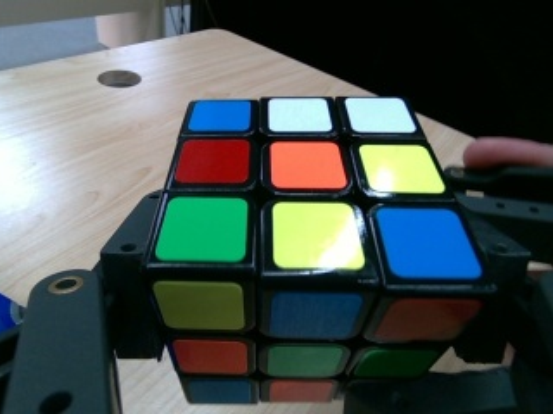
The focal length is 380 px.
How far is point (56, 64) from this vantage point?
1.423ft

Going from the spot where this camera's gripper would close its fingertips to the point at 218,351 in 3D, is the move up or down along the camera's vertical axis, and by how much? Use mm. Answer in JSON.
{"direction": "down", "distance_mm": 29}

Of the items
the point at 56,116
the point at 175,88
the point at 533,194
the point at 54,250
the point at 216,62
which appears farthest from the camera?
the point at 216,62

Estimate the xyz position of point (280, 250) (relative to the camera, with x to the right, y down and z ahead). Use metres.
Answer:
(0.001, 0.008, 0.067)

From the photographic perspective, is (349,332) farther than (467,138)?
No

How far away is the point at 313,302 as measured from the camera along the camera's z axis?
0.066m

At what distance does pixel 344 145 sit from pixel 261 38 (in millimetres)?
1237

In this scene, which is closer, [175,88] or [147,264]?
[147,264]

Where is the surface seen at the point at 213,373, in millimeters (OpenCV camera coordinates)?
(-15, 40, 88)

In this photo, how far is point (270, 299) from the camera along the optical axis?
66 millimetres

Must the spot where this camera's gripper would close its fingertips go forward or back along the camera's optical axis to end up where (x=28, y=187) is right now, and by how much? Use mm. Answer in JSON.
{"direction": "forward", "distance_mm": 162}

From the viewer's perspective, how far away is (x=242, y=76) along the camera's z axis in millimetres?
490

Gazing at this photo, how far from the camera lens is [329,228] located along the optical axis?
7.1 centimetres

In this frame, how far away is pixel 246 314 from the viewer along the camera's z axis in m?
0.070

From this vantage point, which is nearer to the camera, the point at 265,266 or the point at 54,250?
the point at 265,266

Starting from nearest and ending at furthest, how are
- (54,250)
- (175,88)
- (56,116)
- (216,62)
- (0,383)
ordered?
(0,383) → (54,250) → (56,116) → (175,88) → (216,62)

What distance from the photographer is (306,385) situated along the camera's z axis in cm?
9.0

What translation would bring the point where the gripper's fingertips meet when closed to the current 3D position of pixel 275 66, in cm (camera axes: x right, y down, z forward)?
(-0.5, -20.2, 42.2)

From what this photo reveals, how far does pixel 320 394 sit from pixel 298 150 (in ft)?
0.196

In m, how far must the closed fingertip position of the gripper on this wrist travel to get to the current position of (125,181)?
0.226

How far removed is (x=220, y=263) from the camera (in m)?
0.065

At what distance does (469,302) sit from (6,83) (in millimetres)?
474

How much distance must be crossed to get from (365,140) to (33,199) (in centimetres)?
26.8

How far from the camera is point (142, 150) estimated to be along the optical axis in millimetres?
332

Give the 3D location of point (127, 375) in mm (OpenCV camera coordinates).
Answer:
(-77, 86, 187)

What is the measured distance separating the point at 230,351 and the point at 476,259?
0.051 metres
